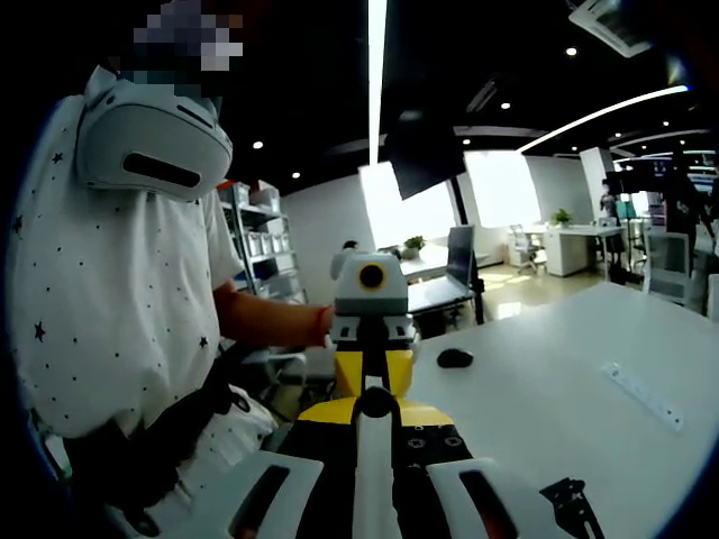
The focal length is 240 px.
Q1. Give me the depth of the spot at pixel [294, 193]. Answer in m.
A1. 4.247

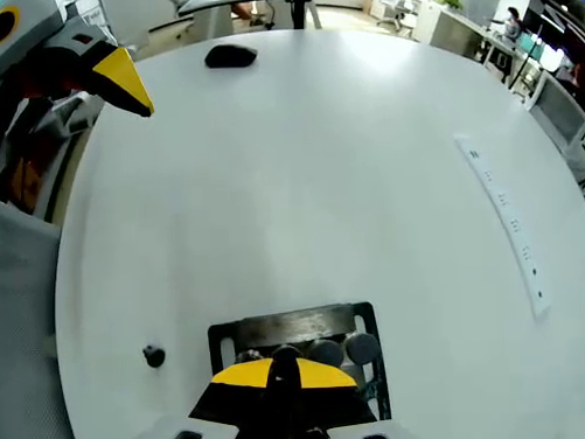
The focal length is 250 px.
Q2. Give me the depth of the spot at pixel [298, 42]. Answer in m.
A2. 0.450

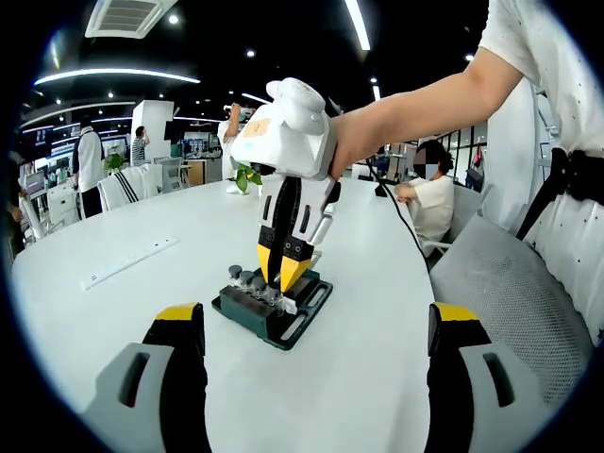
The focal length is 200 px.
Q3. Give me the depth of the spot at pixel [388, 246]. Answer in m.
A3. 0.503

